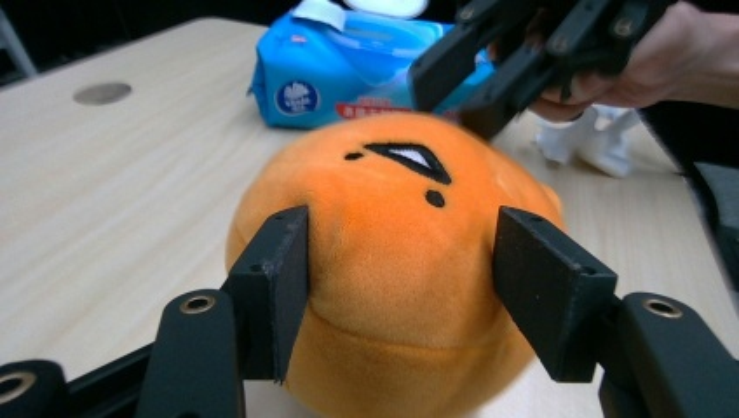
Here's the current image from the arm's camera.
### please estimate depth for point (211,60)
17.2in.

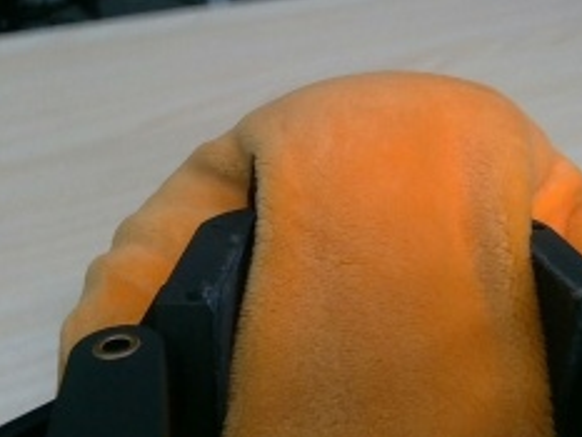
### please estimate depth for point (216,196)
4.5in.

